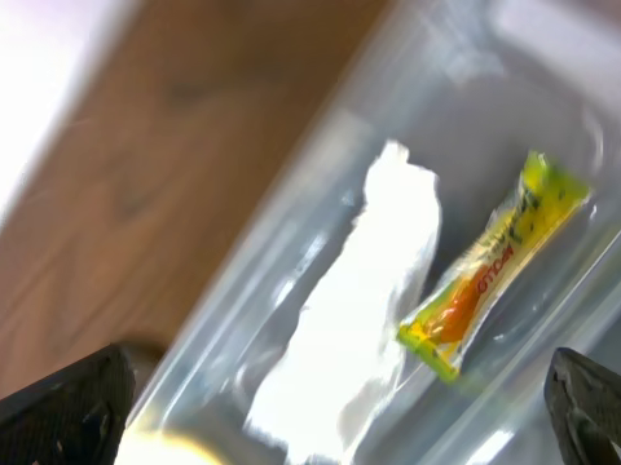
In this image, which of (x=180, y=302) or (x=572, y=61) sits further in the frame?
(x=180, y=302)

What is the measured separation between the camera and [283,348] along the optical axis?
29.4 cm

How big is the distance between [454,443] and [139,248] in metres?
0.268

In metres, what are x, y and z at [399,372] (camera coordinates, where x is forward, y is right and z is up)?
(0.266, 0.057, -0.090)

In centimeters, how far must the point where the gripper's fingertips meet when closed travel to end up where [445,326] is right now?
16.5

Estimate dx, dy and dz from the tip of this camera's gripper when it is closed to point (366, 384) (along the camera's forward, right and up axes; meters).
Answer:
(0.173, 0.031, -0.063)

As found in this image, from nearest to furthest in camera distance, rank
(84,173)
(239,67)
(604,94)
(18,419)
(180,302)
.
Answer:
(18,419) → (604,94) → (239,67) → (180,302) → (84,173)

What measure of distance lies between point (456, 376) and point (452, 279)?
0.191 feet

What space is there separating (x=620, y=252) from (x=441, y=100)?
0.140 metres

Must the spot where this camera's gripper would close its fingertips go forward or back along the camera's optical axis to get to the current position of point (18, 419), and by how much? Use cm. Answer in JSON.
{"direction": "back", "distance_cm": 2.9}

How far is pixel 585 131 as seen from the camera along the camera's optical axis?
0.237 metres

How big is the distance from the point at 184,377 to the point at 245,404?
0.072 metres

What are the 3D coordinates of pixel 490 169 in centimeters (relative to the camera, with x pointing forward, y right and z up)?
(25.5, 11.3, 3.9)

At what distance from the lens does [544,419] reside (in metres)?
0.250

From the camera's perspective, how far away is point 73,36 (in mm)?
303

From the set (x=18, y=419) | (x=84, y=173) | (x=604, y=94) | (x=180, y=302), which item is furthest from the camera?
(x=84, y=173)

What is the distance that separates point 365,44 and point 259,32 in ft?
0.256

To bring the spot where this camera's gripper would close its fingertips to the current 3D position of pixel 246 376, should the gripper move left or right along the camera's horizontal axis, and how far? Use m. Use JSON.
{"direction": "left", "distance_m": 0.050}

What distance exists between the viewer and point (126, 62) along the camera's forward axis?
0.334 meters

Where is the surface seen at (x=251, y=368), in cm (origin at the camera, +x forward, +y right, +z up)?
(30.2, -4.1, -9.7)

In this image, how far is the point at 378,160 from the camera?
265 millimetres

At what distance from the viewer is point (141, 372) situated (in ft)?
1.102

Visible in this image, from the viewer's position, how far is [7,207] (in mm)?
364

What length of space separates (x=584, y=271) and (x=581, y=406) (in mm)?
195

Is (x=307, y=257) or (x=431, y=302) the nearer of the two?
(x=431, y=302)

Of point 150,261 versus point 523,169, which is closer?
point 523,169

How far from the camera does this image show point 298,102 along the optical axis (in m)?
0.292
